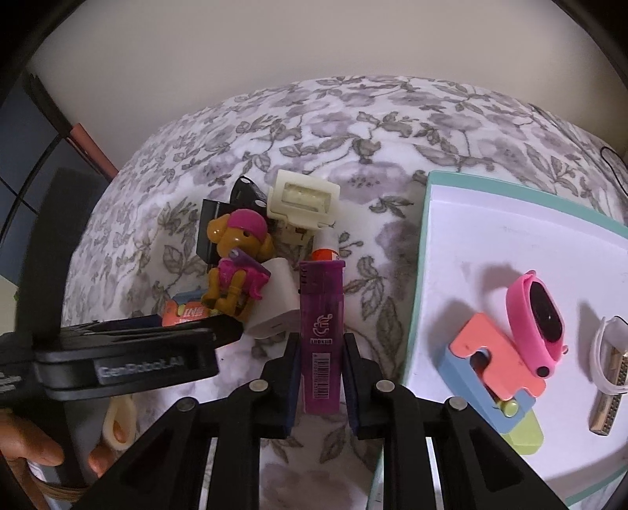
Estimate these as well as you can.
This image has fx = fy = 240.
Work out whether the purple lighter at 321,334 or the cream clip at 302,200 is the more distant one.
The cream clip
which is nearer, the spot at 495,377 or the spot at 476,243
The spot at 495,377
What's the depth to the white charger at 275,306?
5.7in
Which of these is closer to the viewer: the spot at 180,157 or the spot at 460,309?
The spot at 460,309
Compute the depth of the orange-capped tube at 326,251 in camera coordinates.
6.3in
